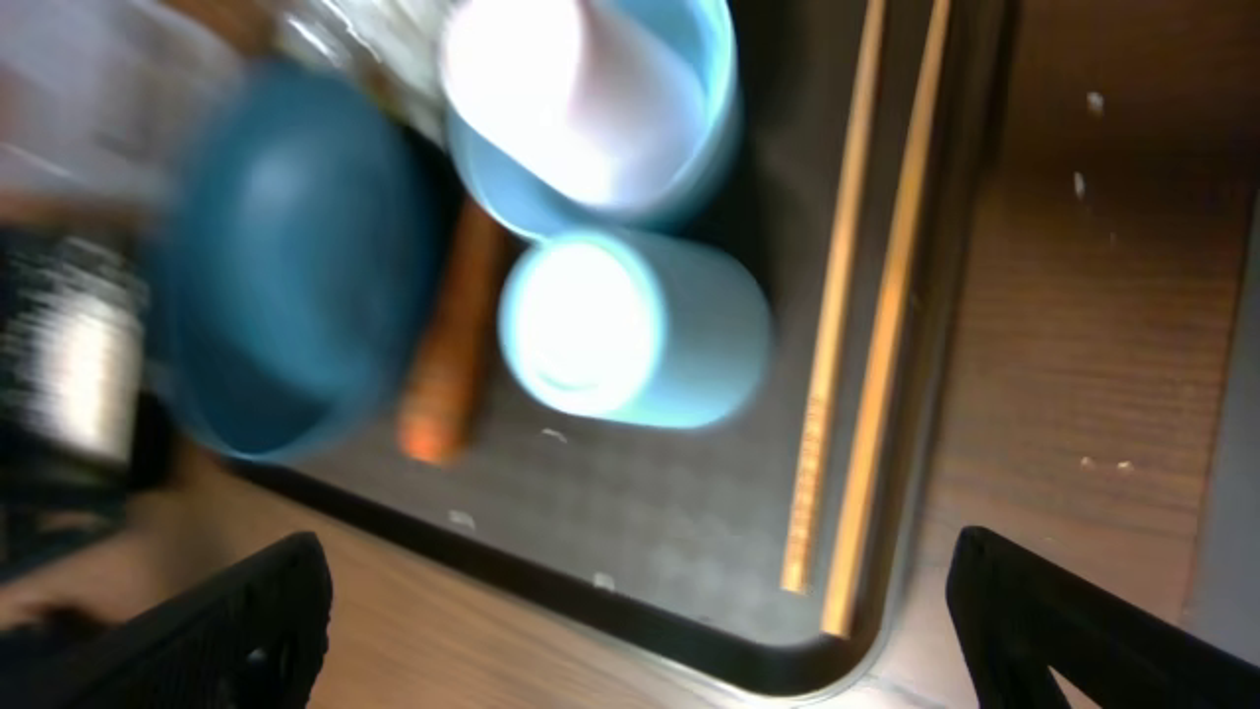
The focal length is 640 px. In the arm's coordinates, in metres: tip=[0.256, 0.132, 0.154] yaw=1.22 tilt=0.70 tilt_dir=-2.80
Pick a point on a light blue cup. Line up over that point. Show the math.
Light blue cup: at (632, 308)
Spot straight below the gripper: (829, 481)
Offset right in the picture: about -0.037 m
Offset up in the picture: about 0.056 m
Picture right, in the arm's axes = (cos(yaw), sin(yaw)) = (cos(1.22), sin(1.22)) = (0.344, 0.939)
Picture up, in the arm's axes = (-sin(yaw), cos(yaw)) = (-0.939, 0.344)
Move = offset right * picture right + offset up * picture up = -0.037 * (0.344, 0.939) + 0.056 * (-0.939, 0.344) = (-0.065, -0.015) m
New position = tip + move = (0.256, 0.132) + (-0.065, -0.015) = (0.191, 0.117) m
Distance to move = sqrt((-0.065)^2 + (-0.015)^2) = 0.067 m
Lined up already (within 0.02 m)? 0.067 >= 0.02, so no
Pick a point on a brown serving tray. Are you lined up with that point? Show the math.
Brown serving tray: at (619, 520)
Spot straight below the gripper: (829, 481)
Offset right in the picture: about -0.088 m
Offset up in the picture: about -0.022 m
Picture right, in the arm's axes = (cos(yaw), sin(yaw)) = (cos(1.22), sin(1.22)) = (0.344, 0.939)
Picture up, in the arm's axes = (-sin(yaw), cos(yaw)) = (-0.939, 0.344)
Move = offset right * picture right + offset up * picture up = -0.088 * (0.344, 0.939) + (-0.022) * (-0.939, 0.344) = (-0.010, -0.090) m
New position = tip + move = (0.256, 0.132) + (-0.010, -0.090) = (0.246, 0.042) m
Distance to move = sqrt((-0.010)^2 + (-0.090)^2) = 0.091 m
Lined up (within 0.02 m)? 0.091 >= 0.02, so no
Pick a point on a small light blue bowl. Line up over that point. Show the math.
Small light blue bowl: at (514, 199)
Spot straight below the gripper: (829, 481)
Offset right in the picture: about -0.113 m
Offset up in the picture: about 0.110 m
Picture right, in the arm's axes = (cos(yaw), sin(yaw)) = (cos(1.22), sin(1.22)) = (0.344, 0.939)
Picture up, in the arm's axes = (-sin(yaw), cos(yaw)) = (-0.939, 0.344)
Move = offset right * picture right + offset up * picture up = -0.113 * (0.344, 0.939) + 0.110 * (-0.939, 0.344) = (-0.142, -0.068) m
New position = tip + move = (0.256, 0.132) + (-0.142, -0.068) = (0.114, 0.064) m
Distance to move = sqrt((-0.142)^2 + (-0.068)^2) = 0.157 m
Lined up already (within 0.02 m)? 0.157 >= 0.02, so no
